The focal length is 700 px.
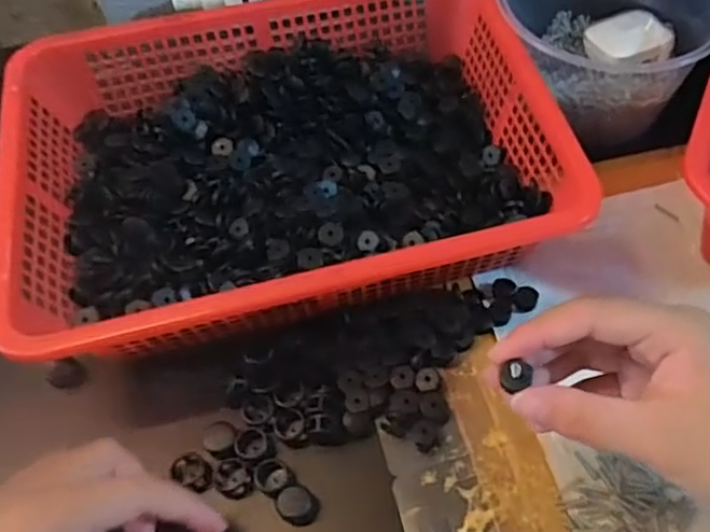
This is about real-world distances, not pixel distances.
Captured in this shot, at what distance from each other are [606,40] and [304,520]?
35.6 cm

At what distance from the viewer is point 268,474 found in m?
0.353

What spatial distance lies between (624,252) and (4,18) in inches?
23.16

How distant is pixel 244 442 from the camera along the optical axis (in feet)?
1.183

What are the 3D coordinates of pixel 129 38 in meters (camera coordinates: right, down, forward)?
(-0.139, -0.142, 0.456)

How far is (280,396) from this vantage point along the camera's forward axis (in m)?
0.372

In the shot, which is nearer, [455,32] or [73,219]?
[73,219]

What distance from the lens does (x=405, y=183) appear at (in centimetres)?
43.5

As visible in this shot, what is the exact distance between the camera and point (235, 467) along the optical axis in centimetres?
35.6

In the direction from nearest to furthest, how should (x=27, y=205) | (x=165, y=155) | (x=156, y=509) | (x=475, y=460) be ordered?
(x=156, y=509), (x=475, y=460), (x=27, y=205), (x=165, y=155)

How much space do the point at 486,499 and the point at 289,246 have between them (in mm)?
165

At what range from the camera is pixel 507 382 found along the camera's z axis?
27.5 centimetres

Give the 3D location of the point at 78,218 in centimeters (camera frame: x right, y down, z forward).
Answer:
(-15.4, -2.7, 41.4)

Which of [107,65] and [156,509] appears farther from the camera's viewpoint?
[107,65]

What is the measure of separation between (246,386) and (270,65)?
21.2cm

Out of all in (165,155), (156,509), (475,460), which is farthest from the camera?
(165,155)

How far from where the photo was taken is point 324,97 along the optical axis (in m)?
0.452

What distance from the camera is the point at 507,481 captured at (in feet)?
1.114

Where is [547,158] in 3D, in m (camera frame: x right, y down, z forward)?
(0.108, -0.060, 0.379)

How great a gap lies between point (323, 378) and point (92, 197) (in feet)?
0.570

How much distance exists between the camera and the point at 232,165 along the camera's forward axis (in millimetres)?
438

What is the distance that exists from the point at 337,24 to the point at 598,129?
18.6 cm
